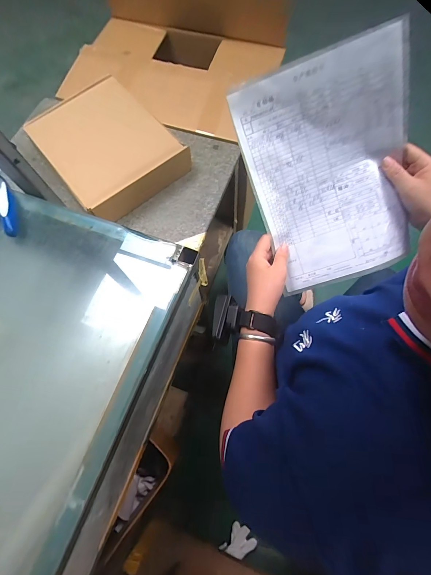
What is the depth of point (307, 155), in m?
0.403
